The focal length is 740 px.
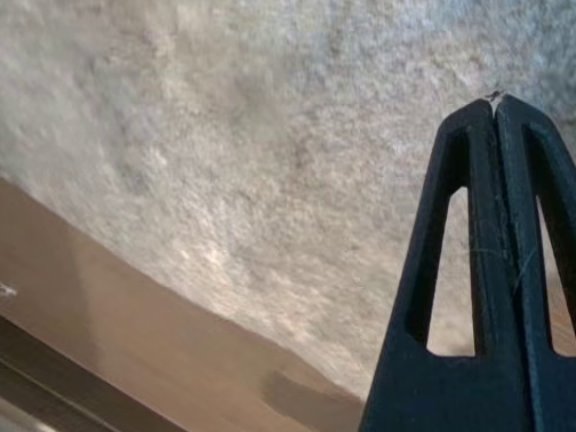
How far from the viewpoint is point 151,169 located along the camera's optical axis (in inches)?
10.75

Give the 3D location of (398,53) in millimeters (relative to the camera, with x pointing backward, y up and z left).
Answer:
(-156, 35, -24)

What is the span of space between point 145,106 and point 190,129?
0.055 ft

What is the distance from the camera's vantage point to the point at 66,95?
10.45 inches

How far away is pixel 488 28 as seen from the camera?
137 millimetres

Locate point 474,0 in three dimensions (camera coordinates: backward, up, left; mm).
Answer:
(-134, 41, -35)

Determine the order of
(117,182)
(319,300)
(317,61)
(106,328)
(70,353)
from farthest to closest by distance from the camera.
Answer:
(70,353) → (106,328) → (117,182) → (319,300) → (317,61)

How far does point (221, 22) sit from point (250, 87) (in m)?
0.021

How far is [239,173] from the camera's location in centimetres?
23.7

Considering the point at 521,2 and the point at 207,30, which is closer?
the point at 521,2

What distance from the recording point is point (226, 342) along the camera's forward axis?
17.96 inches

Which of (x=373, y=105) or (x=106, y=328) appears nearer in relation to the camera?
(x=373, y=105)

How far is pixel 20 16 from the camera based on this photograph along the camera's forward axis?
0.782 feet

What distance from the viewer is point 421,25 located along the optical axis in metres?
0.147

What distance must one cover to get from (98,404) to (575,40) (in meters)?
0.686

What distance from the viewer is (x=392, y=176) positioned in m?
0.189

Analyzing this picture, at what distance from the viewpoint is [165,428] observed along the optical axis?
743mm

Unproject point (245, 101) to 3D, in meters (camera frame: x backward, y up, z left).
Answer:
(-0.204, 0.031, 0.011)

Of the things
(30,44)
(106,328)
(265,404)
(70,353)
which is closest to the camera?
(30,44)

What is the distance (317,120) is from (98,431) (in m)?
0.615

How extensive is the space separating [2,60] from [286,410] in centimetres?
31.6

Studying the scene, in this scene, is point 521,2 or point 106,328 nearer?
point 521,2

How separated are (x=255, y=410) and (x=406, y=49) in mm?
436
